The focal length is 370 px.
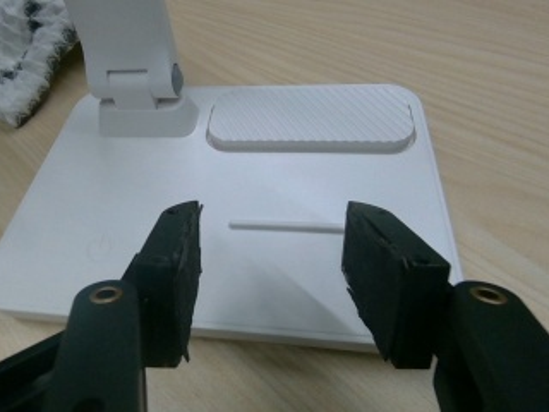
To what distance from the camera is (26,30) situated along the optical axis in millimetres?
218

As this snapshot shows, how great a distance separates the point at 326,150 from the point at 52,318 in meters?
0.128

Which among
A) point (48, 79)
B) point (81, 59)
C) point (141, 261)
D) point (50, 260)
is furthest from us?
point (81, 59)

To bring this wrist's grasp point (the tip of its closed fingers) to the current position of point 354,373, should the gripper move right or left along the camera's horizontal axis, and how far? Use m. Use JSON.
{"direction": "right", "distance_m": 0.027}

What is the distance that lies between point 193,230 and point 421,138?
12.6 centimetres

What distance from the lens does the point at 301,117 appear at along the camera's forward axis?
0.174 metres

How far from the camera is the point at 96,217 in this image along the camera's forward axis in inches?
5.94

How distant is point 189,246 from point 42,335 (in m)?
0.090

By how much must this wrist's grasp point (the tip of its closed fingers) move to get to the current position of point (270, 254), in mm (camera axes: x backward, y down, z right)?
(-24, 11, 0)

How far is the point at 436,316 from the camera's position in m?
0.071

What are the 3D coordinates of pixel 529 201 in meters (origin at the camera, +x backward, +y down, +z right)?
(-0.164, -0.002, 0.105)

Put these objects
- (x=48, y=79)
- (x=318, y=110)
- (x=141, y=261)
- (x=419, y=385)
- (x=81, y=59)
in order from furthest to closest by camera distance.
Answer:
(x=81, y=59) → (x=48, y=79) → (x=318, y=110) → (x=419, y=385) → (x=141, y=261)

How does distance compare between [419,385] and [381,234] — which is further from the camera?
[419,385]

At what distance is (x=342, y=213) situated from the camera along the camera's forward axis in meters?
0.142

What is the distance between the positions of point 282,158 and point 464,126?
0.096 m

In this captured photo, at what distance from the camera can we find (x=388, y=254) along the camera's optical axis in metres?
0.074

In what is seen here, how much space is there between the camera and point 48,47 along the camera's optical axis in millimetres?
207

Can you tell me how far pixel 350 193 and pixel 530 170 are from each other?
85mm

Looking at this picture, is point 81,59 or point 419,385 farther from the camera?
point 81,59

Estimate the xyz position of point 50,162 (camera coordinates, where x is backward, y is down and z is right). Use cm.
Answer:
(-16.9, -2.1, -10.7)

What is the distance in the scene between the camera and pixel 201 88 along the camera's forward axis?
0.189 meters

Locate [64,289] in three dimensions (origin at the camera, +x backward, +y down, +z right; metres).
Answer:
(-0.133, 0.031, -0.079)

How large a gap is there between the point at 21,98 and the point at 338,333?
0.206 metres

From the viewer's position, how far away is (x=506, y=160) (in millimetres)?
178

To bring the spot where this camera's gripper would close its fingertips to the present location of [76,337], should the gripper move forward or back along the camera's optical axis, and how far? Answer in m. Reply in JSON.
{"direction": "back", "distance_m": 0.060}

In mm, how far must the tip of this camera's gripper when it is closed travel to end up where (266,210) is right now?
36

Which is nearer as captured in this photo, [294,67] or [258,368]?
[258,368]
